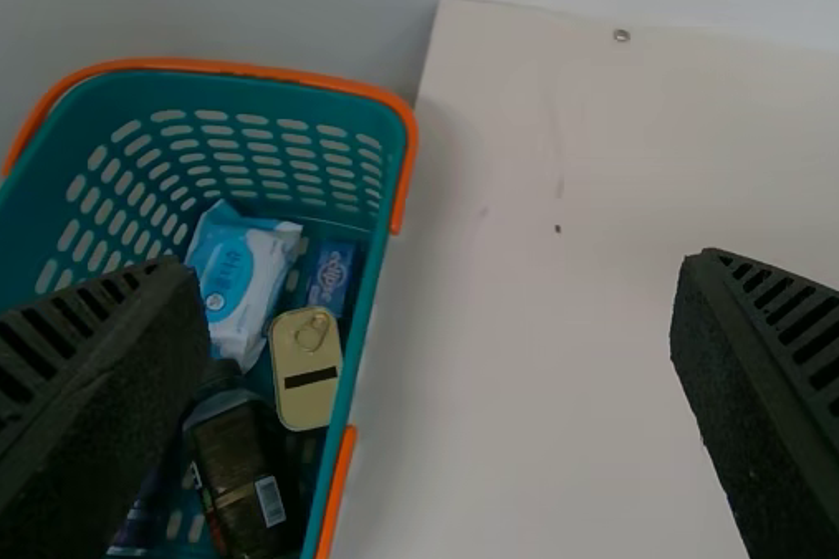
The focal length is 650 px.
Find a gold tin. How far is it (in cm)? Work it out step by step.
Position in the image: (306, 369)
Edge pixels: (300, 310), (314, 428)
Size in the image = √((314 − 300)² + (428 − 310)²) = 119 px
Physical size ≈ 9.9 cm
Depth = focal length × physical size ÷ size in the image = 650 × 9.9 ÷ 119 = 54.1 cm
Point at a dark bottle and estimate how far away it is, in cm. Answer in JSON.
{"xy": [247, 482], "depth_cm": 46.6}
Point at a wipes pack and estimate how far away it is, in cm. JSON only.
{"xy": [240, 278], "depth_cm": 56.4}
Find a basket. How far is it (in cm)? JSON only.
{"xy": [389, 186], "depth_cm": 43.4}
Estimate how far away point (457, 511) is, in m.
0.40
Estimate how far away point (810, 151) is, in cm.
53.8
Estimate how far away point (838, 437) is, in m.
0.07
